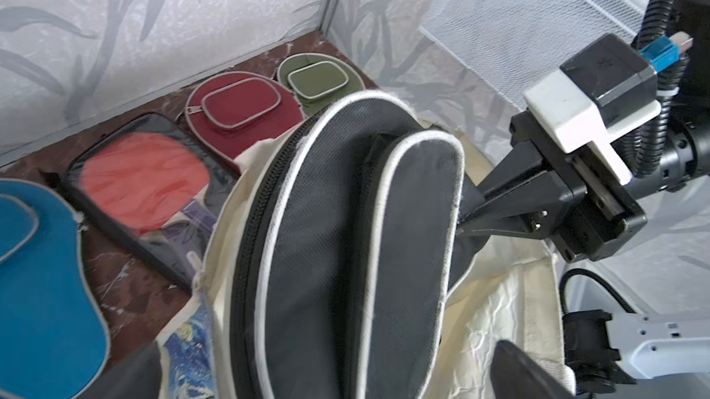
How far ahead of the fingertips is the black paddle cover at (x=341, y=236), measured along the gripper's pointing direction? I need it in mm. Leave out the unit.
53
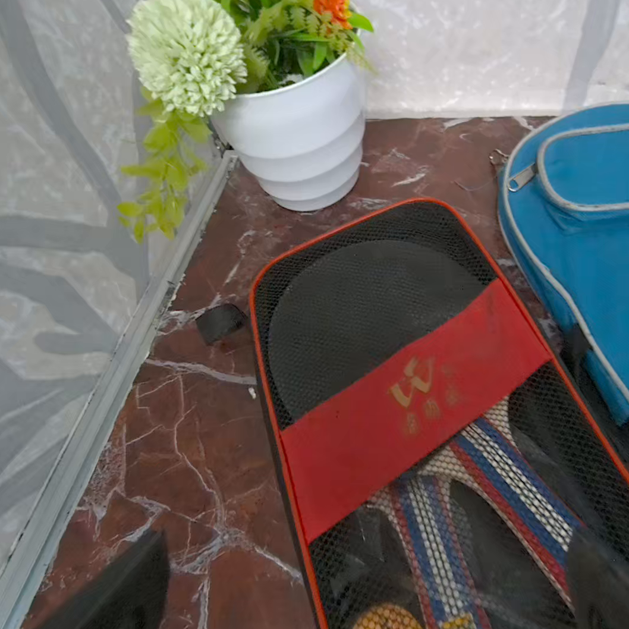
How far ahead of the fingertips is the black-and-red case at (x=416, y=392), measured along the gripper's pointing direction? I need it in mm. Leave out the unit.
130
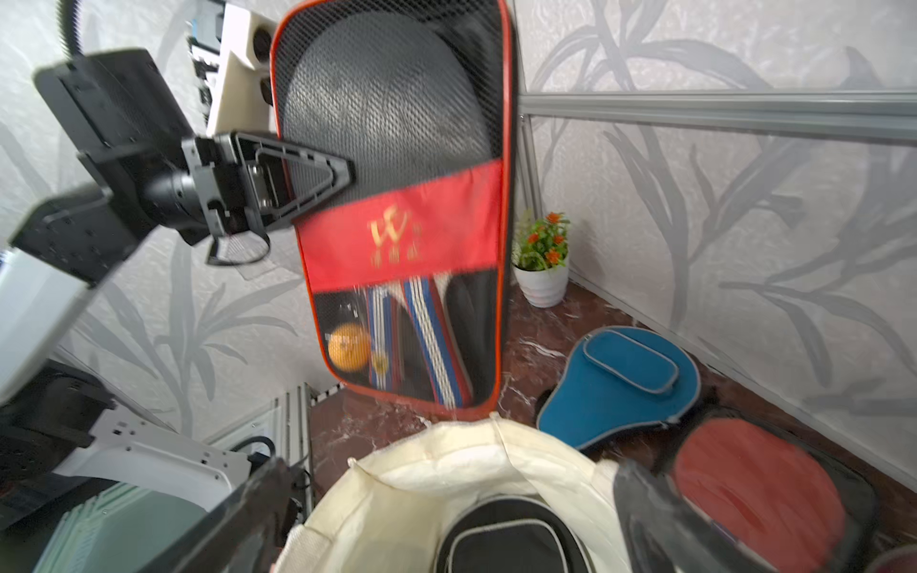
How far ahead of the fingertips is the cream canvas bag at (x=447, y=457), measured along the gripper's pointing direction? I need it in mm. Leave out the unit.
145
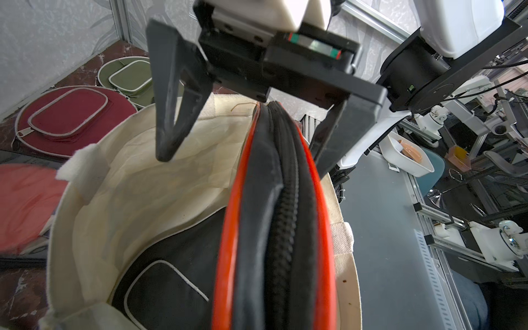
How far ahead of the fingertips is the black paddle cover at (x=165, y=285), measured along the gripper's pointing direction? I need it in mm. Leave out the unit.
131
